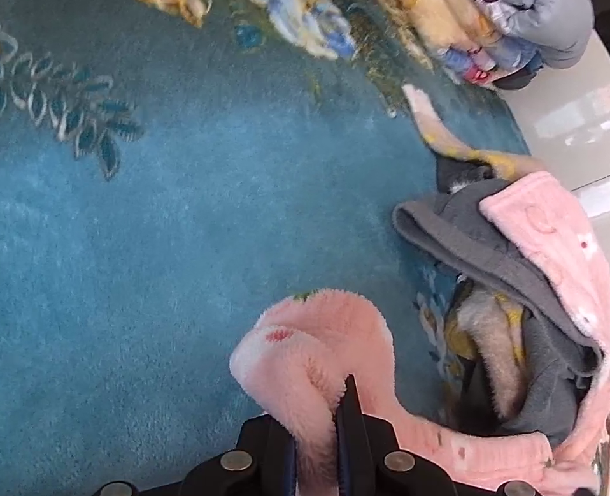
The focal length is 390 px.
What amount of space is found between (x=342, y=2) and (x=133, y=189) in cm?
51.5

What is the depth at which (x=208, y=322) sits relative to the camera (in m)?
0.206

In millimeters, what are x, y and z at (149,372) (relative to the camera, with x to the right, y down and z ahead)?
(-76, 59, 171)

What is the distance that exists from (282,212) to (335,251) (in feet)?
0.186

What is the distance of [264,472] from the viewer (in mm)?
73

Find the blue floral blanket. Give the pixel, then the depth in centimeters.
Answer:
(62, 278), 15.7 centimeters

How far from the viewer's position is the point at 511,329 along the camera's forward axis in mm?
320

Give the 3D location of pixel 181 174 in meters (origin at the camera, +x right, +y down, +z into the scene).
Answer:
(-0.075, -0.046, 0.228)

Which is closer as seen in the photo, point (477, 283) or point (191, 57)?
point (191, 57)

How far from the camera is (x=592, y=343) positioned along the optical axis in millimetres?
282

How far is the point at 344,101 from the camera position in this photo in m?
0.411

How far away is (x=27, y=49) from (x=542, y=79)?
176.7cm

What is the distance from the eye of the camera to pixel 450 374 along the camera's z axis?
374 millimetres

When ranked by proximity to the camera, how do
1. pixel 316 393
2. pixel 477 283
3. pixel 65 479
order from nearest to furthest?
1. pixel 316 393
2. pixel 65 479
3. pixel 477 283

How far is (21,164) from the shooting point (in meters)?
0.156

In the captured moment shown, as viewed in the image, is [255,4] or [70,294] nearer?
[70,294]

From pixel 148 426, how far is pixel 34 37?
0.787 feet

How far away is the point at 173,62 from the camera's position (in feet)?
0.840
